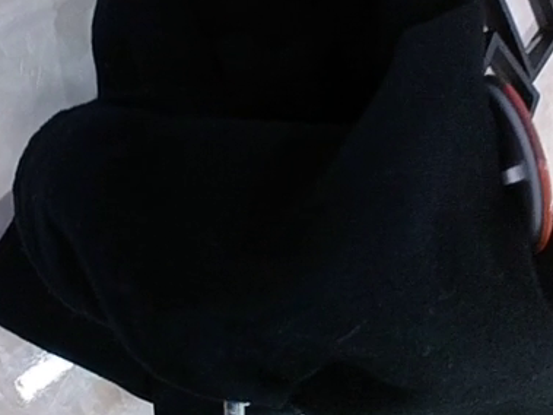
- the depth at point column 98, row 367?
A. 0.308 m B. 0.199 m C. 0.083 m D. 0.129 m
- B. 0.199 m
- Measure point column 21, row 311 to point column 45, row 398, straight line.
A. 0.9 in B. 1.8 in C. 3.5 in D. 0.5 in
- B. 1.8 in
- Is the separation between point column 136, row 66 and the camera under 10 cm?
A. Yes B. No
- B. No
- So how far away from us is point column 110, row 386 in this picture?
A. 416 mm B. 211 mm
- B. 211 mm
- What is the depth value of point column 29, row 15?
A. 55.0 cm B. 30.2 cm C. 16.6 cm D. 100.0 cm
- C. 16.6 cm
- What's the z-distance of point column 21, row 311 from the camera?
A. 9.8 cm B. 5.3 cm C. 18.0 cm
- C. 18.0 cm
